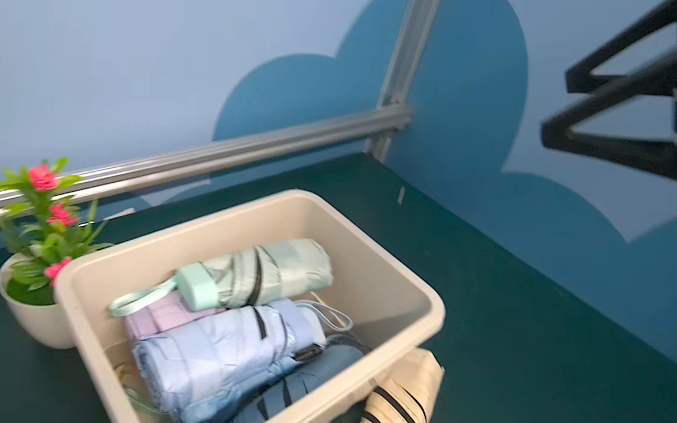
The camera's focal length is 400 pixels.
As for the lilac umbrella at (163, 316) and the spot at (455, 174), the farther away is the spot at (455, 174).
Relative to the camera, the spot at (342, 174) sits at a depth of 791mm.
The spot at (169, 267) appears at a camera distance of 359mm.
In camera coordinates, the spot at (450, 362) has a depth of 509mm.
As far as I can tell, the spot at (18, 111) is 415mm from the camera.
The spot at (296, 47) has a depth from the camera of 653mm.
As far as I can tell, the spot at (81, 330) is 245mm from the camera.
